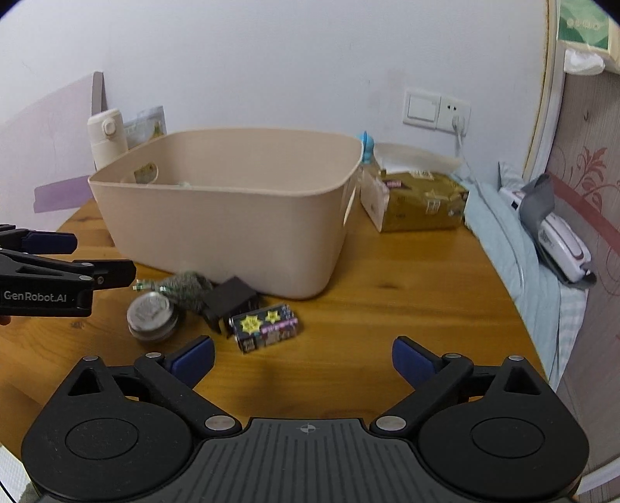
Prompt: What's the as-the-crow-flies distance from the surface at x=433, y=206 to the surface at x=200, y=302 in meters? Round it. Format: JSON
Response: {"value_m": 0.30}

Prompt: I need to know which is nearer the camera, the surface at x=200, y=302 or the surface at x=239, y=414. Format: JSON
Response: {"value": "surface at x=239, y=414"}

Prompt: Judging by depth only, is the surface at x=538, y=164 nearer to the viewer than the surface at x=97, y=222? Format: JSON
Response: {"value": false}

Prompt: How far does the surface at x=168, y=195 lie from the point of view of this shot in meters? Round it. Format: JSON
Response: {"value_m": 0.21}

